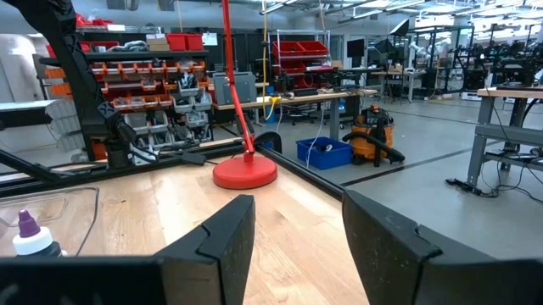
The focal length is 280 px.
camera distance: the spot at <525, 218> less than the spot at <23, 205>?
(A) No (B) Yes

A

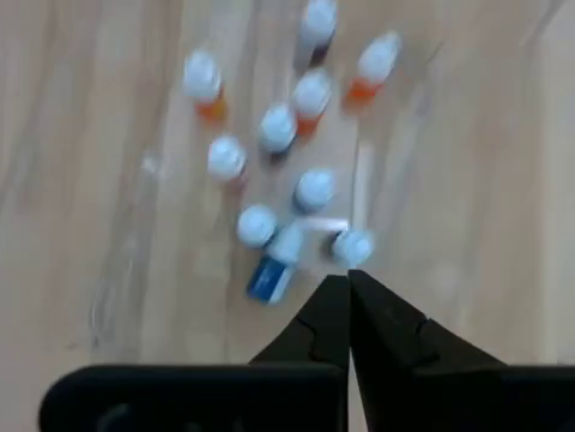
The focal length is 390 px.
camera distance: the spot at <459, 133> less than the spot at <333, 28>?
(A) Yes (B) No

B

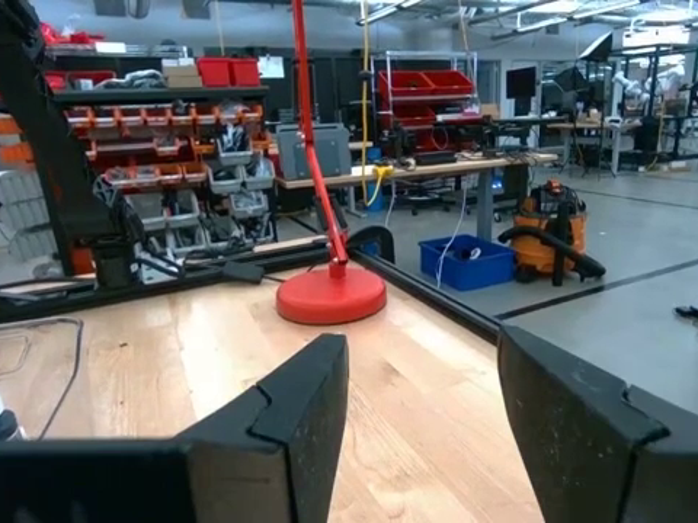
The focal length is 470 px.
camera distance: the spot at <175, 73> less than the spot at <256, 307>?
(A) No (B) Yes

A

